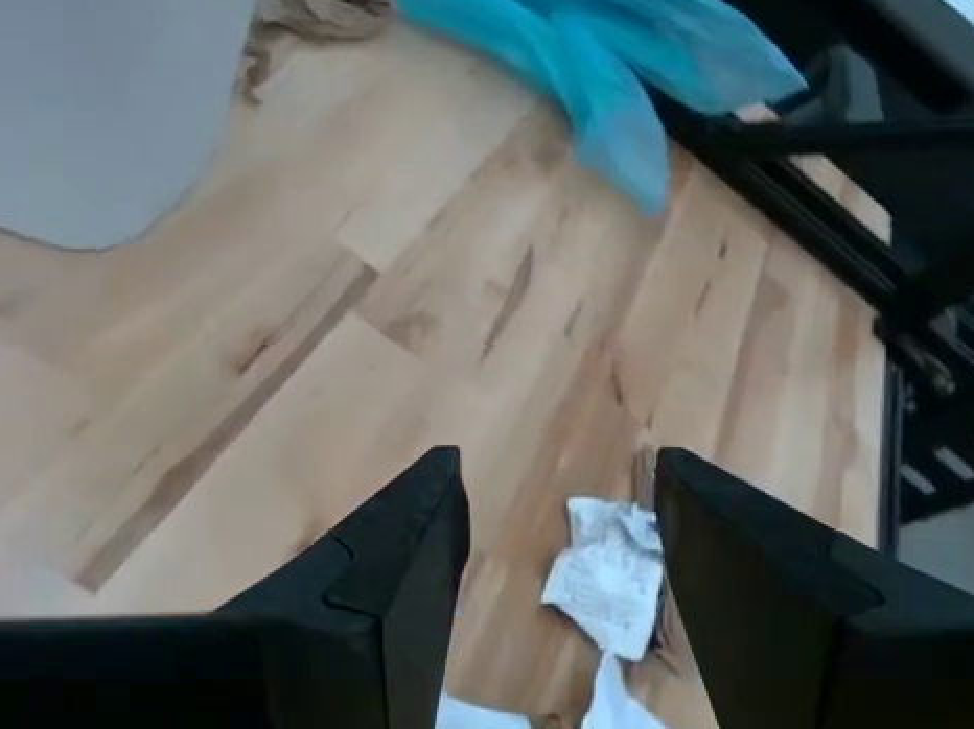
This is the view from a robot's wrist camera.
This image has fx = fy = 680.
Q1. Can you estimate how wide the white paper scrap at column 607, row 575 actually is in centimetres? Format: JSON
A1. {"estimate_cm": 5.3}

